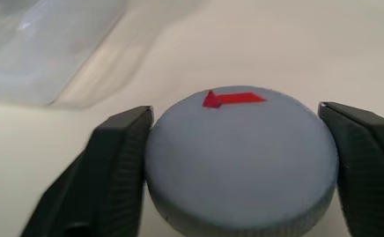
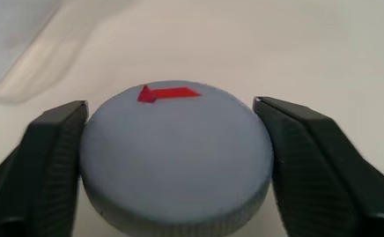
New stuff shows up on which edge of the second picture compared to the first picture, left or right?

right

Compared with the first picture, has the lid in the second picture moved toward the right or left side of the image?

left

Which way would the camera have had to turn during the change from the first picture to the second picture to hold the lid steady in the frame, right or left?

left

